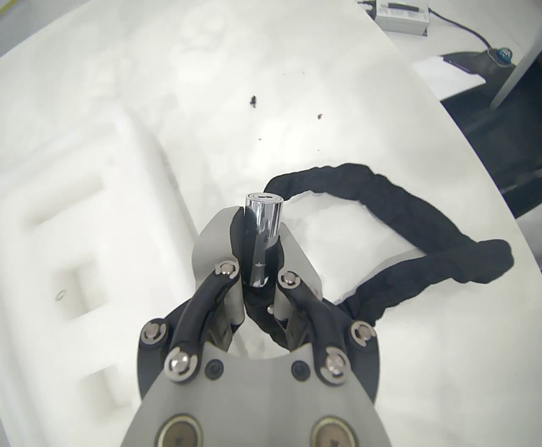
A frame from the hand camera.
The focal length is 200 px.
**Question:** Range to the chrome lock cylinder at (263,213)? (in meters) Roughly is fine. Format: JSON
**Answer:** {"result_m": 0.10}

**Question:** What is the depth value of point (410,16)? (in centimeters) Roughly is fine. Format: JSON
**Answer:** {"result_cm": 79}

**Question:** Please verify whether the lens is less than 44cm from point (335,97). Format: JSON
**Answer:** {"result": true}

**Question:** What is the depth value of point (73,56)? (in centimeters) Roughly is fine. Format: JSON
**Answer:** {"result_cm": 26}

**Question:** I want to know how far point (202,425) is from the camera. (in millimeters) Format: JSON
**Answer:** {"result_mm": 48}

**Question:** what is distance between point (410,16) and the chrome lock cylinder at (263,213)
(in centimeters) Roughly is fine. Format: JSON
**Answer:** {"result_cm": 135}

